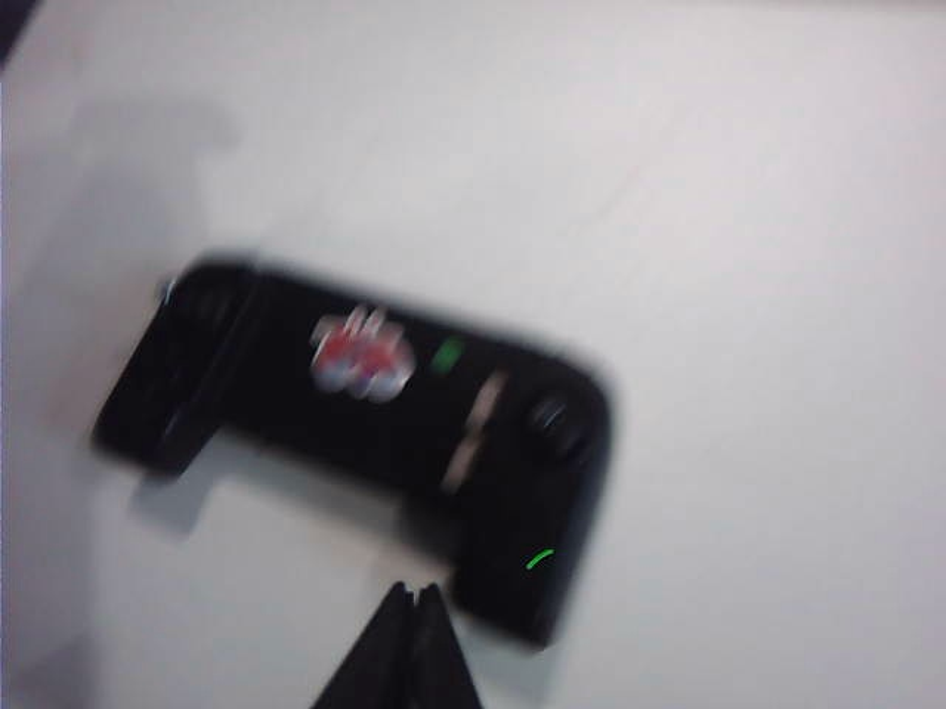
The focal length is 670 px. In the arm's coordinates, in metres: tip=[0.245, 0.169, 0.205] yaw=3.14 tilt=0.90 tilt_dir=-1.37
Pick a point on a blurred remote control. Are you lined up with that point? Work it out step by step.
Blurred remote control: pixel (371, 401)
Spot straight below the gripper: (568, 595)
Offset right in the image: about -0.080 m
Offset up in the image: about 0.074 m
Image right, in the arm's axes = (cos(yaw), sin(yaw)) = (cos(3.14), sin(3.14)) = (-1.000, 0.002)
Image up, in the arm's axes = (-sin(yaw), cos(yaw)) = (-0.002, -1.000)
Move = offset right * image right + offset up * image up = -0.080 * (-1.000, 0.002) + 0.074 * (-0.002, -1.000) = (0.080, -0.074) m
Goal = tip + move = (0.245, 0.169) + (0.080, -0.074) = (0.325, 0.095) m
Length of the move = sqrt(0.080^2 + (-0.074)^2) = 0.109 m
Lined up (within 0.02 m)? 0.109 >= 0.02, so no
